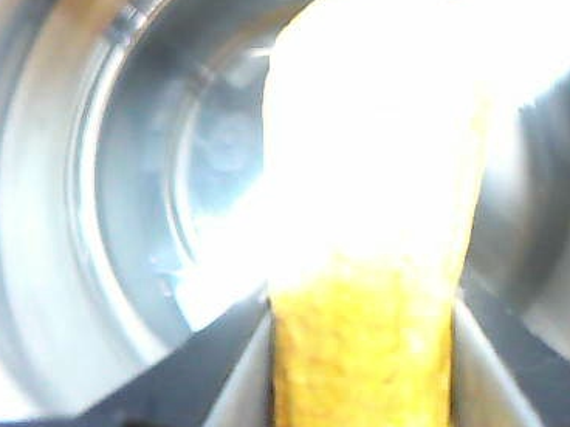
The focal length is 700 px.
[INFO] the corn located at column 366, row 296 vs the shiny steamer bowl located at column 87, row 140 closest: the corn
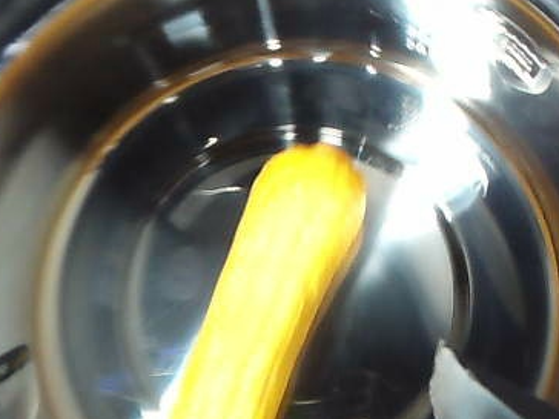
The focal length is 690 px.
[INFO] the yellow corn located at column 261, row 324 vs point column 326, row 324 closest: the yellow corn located at column 261, row 324
